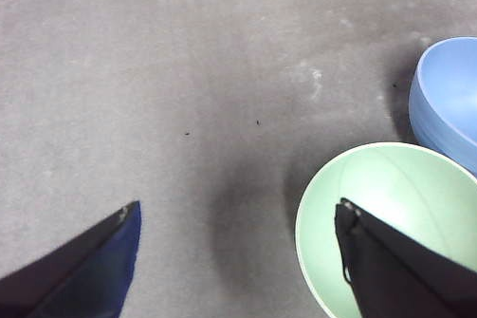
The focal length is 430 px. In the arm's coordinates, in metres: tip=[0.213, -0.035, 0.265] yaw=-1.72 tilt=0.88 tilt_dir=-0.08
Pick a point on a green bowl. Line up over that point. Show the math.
Green bowl: pixel (410, 185)
Going straight down, the gripper lands at: (267, 314)
Gap right in the picture: about 0.122 m
Gap up in the picture: about 0.090 m
Picture right, in the arm's axes = (cos(yaw), sin(yaw)) = (cos(-1.72), sin(-1.72)) = (-0.149, -0.989)
Picture up, in the arm's axes = (-sin(yaw), cos(yaw)) = (0.989, -0.149)
Move = gap right * picture right + gap up * picture up = 0.122 * (-0.149, -0.989) + 0.090 * (0.989, -0.149) = (0.071, -0.134) m
Target = tip + move = (0.213, -0.035) + (0.071, -0.134) = (0.284, -0.169) m
Length of the move = sqrt(0.071^2 + (-0.134)^2) = 0.152 m
Lined up to begin with (within 0.02 m)? 0.152 >= 0.02, so no
